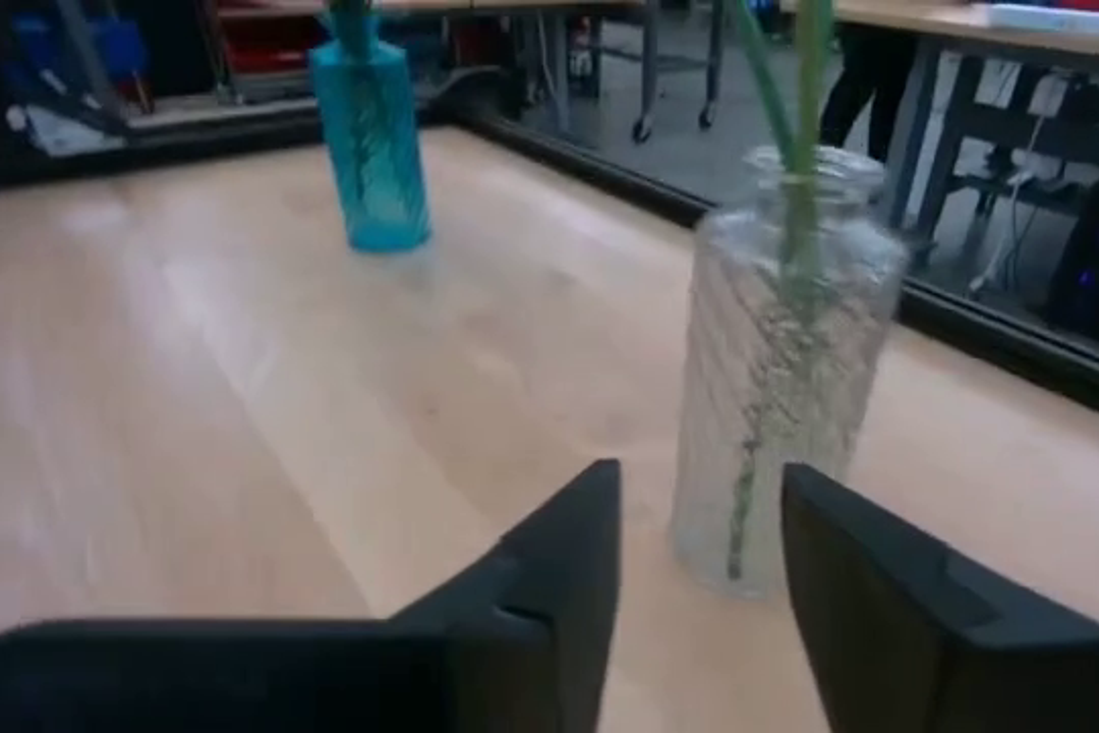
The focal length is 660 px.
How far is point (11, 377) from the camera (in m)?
0.29
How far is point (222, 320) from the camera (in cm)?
34.4
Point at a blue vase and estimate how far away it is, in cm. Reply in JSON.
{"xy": [357, 64], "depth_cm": 37.0}
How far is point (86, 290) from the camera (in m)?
0.36
